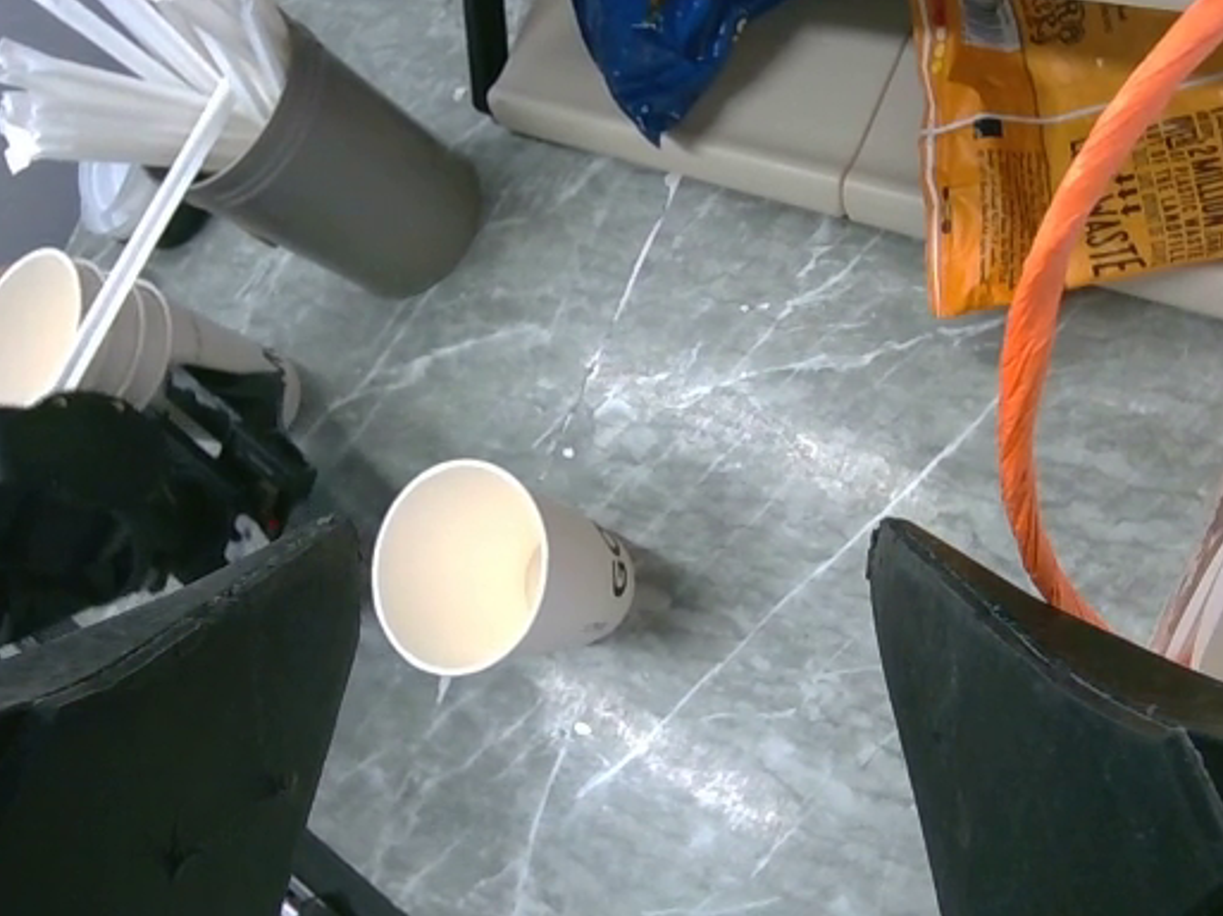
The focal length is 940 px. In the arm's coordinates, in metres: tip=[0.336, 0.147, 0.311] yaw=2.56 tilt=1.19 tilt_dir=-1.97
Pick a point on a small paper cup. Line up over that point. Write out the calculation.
Small paper cup: at (492, 573)
Spot straight below the gripper: (936, 628)
Error right in the picture ≈ -0.179 m
Error up in the picture ≈ 0.025 m
Picture right, in the arm's axes = (cos(yaw), sin(yaw)) = (cos(2.56), sin(2.56)) = (-0.836, 0.549)
Picture up, in the arm's axes = (-sin(yaw), cos(yaw)) = (-0.549, -0.836)
Move = error right × picture right + error up × picture up = -0.179 × (-0.836, 0.549) + 0.025 × (-0.549, -0.836) = (0.136, -0.119) m
New position = tip + move = (0.336, 0.147) + (0.136, -0.119) = (0.472, 0.028) m
Distance to move = √(0.136² + (-0.119)²) = 0.181 m
Already lined up (within 0.02 m)? 0.181 ≥ 0.02, so no
